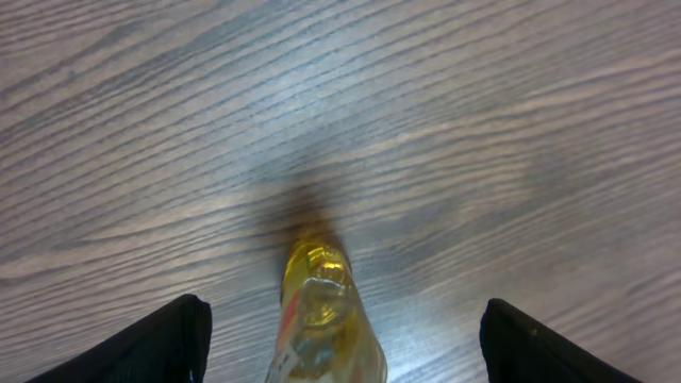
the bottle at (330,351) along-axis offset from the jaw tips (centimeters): 2.3
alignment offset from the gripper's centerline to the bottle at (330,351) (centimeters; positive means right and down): (-0.4, 4.3)
